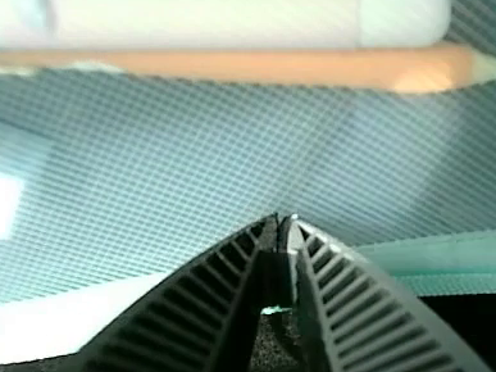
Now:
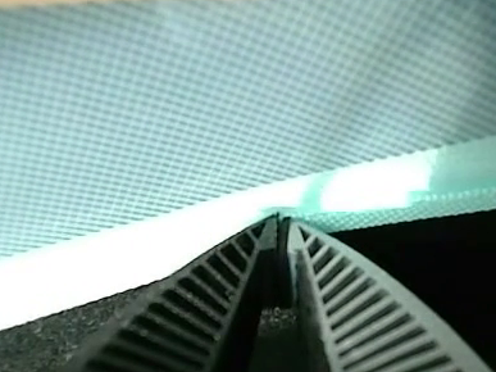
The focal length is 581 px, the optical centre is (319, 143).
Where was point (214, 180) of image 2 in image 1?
hidden
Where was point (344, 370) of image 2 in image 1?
on the gripper
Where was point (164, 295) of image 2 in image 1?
on the gripper
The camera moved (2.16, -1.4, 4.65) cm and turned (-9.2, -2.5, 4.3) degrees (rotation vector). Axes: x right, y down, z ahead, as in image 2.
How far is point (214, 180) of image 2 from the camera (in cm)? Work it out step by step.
Same point in image 1: hidden, so can't triangulate
Estimated depth: about 16.2 cm
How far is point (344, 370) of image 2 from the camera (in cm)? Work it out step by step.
Same point in image 1: it moves with the camera, so can't triangulate
Estimated depth: about 10.2 cm
